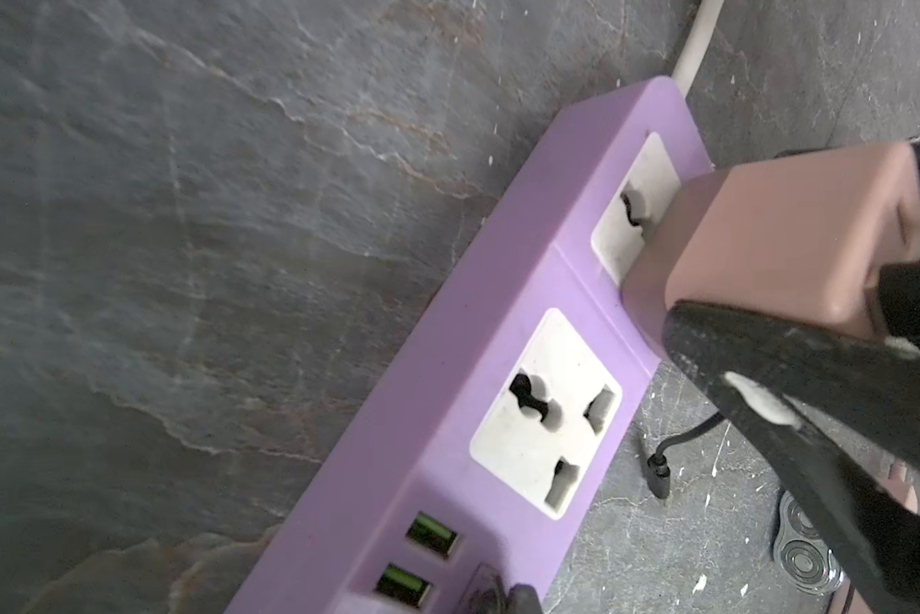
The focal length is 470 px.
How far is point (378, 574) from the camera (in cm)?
7.9
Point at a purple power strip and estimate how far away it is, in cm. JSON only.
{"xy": [399, 471], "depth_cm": 8.3}
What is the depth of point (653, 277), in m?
0.10
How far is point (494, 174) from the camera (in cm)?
12.0
